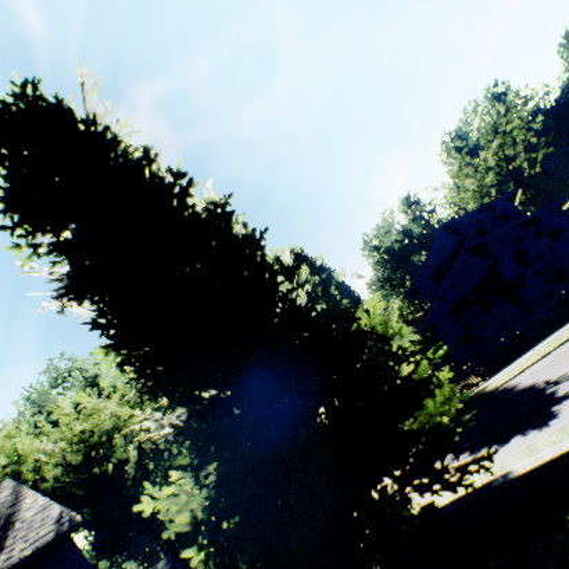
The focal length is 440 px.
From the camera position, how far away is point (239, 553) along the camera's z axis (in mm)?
7776

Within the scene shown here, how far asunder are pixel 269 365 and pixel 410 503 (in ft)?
15.3

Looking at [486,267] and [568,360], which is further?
[486,267]

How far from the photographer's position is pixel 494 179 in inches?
2559

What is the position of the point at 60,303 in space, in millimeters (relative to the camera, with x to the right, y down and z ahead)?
(-6002, 606, 12370)

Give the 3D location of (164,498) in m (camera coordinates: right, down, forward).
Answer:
(-2.56, 4.66, 9.26)

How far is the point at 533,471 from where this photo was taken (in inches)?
298

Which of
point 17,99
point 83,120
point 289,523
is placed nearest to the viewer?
point 289,523

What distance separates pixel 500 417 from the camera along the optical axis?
1522cm

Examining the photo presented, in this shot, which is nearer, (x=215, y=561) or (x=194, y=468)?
(x=215, y=561)

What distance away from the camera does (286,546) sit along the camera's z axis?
8173 millimetres

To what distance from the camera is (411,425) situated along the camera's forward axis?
31.1 feet

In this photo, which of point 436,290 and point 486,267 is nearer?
point 486,267

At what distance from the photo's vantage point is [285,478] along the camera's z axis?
316 inches

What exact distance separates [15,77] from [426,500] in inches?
629

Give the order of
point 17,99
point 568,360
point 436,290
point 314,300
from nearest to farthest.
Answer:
point 314,300 → point 17,99 → point 568,360 → point 436,290

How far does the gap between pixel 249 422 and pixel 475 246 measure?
2223cm

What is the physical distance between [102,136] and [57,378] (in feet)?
143

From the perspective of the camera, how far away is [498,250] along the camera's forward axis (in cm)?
2677

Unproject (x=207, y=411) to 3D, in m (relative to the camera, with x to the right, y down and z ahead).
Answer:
(-1.64, 2.79, 9.44)

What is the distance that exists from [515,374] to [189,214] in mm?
16369

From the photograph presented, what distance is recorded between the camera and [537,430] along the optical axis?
11297mm

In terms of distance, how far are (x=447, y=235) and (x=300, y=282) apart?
14.8 meters
